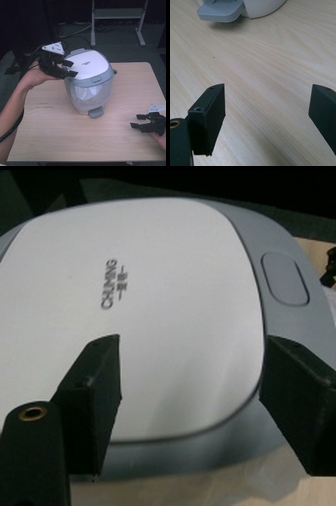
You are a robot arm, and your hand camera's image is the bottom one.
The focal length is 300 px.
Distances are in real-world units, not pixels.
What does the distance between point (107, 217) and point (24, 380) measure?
0.127m

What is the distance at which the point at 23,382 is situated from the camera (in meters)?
0.137

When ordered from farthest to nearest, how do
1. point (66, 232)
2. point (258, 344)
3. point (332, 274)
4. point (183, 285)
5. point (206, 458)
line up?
1. point (332, 274)
2. point (66, 232)
3. point (183, 285)
4. point (258, 344)
5. point (206, 458)

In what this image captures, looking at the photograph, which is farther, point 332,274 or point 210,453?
point 332,274

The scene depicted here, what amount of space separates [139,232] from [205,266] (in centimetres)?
5.3

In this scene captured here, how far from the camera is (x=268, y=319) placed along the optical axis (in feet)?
0.485

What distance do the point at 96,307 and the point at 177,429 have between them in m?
0.078

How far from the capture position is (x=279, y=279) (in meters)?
0.163

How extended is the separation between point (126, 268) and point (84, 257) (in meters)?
0.029

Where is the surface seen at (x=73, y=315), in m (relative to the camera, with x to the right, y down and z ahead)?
(-0.049, -0.012, 0.158)

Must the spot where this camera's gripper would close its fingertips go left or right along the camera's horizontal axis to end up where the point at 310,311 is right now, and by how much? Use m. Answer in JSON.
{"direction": "right", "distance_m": 0.062}

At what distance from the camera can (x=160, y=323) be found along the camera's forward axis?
0.493 feet

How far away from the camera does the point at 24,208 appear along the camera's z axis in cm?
189.5

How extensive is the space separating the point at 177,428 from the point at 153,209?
15.3cm

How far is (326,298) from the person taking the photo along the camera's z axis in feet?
0.525

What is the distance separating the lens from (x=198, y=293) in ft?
0.523

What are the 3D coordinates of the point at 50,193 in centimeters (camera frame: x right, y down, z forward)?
(-59.0, -73.1, 151.9)

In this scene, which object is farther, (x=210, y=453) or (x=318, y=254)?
(x=318, y=254)

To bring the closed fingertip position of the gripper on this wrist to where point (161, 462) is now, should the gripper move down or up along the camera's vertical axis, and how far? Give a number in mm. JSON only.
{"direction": "down", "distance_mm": 41}

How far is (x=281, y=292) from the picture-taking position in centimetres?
15.8

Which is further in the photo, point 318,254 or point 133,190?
point 133,190

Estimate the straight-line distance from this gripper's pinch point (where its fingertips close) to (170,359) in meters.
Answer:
0.025

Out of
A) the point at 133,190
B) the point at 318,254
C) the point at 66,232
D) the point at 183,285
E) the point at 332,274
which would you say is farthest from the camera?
the point at 133,190

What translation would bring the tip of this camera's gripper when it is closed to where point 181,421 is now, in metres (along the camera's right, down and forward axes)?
(-0.003, 0.026, 0.008)

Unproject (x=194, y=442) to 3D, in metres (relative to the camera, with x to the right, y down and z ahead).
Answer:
(0.010, 0.040, 0.118)

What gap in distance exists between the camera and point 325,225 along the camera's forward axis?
1562 millimetres
